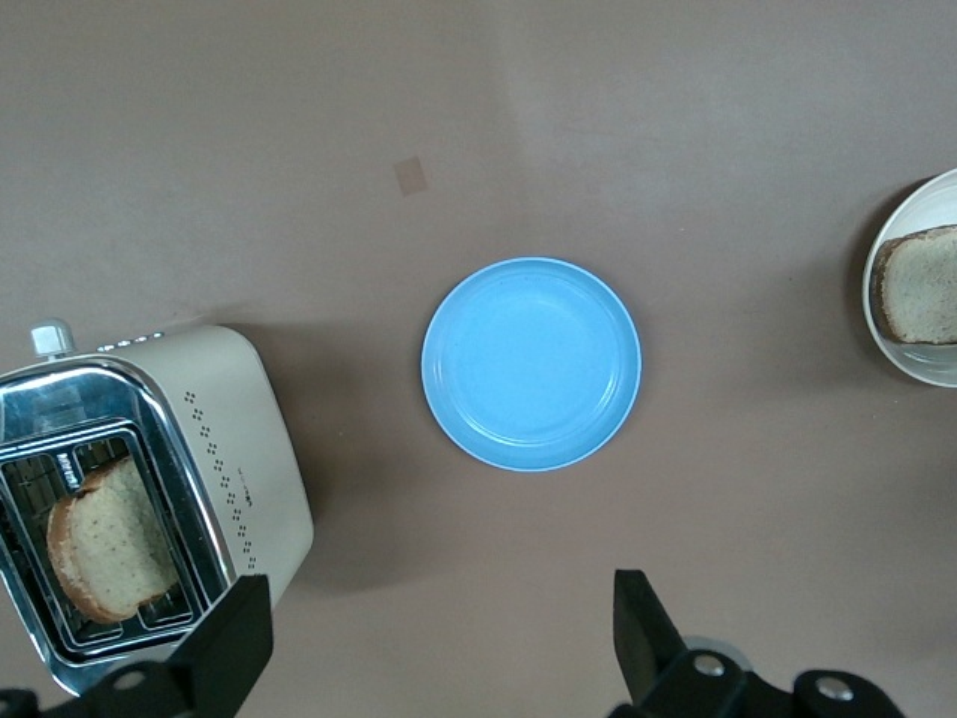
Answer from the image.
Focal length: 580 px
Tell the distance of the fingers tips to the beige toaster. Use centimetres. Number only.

32.7

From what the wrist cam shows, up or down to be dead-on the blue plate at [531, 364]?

up

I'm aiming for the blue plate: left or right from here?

right

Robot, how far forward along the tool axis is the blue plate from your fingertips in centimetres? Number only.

38.3

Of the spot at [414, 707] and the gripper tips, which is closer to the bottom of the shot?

the spot at [414, 707]

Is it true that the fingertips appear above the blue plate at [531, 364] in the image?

no

